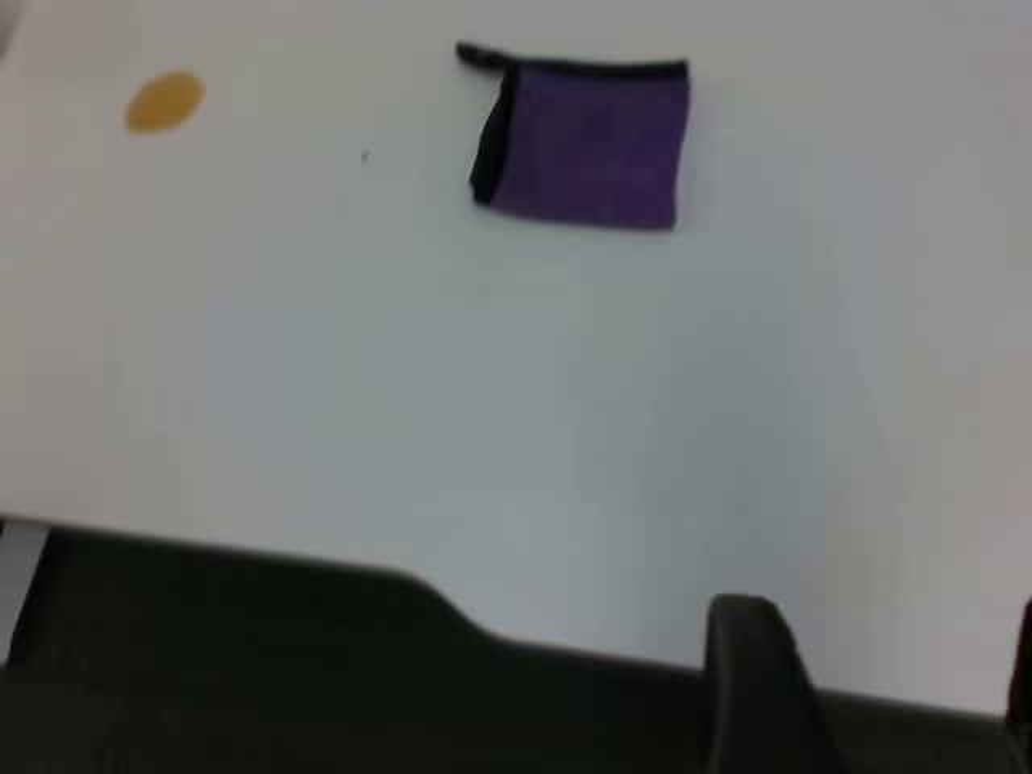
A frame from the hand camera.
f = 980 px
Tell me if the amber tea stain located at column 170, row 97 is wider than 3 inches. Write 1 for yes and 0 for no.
0
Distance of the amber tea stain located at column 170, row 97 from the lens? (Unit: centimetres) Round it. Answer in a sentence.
In this image, the depth of the amber tea stain located at column 170, row 97 is roughly 59 centimetres.
